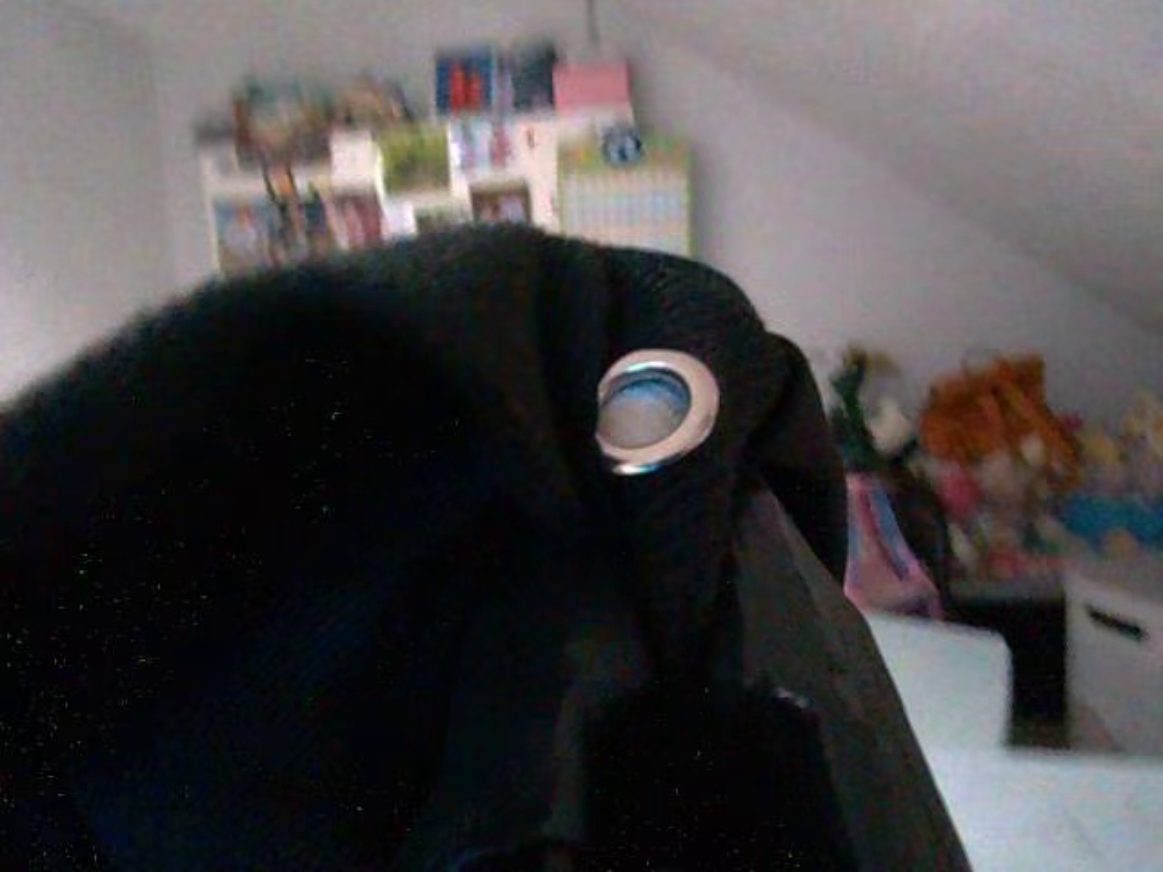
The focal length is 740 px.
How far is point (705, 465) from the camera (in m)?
0.07
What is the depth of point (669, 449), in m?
0.07
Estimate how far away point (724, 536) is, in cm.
6.5
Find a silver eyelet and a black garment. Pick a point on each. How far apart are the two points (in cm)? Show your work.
Silver eyelet: pixel (656, 395), depth ~ 7.3 cm
Black garment: pixel (340, 609), depth ~ 6.8 cm
Offset across the image ~ 3.6 cm
Depth offset = 7.3 - 6.8 = 0.5 cm
Total distance = sqrt(offset across the image**2 + depth offset**2) = sqrt(3.6**2 + 0.5**2) = 3.6 cm
